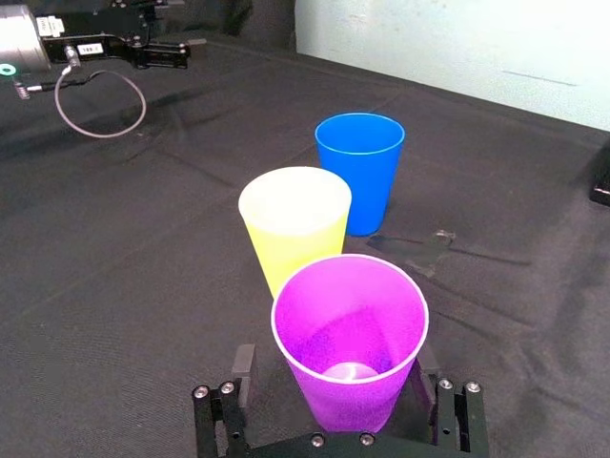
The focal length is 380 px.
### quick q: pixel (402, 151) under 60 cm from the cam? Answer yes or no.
Yes

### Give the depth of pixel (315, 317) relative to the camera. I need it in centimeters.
18.3 cm

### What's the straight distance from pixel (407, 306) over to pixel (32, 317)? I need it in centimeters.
25.9 cm

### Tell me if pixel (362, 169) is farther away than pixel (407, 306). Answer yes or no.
Yes

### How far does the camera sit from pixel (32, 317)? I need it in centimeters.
26.3 cm

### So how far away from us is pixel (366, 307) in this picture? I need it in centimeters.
18.7 cm

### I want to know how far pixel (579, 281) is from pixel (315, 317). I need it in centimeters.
20.6 cm

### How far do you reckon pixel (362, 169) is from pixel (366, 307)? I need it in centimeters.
10.7 cm

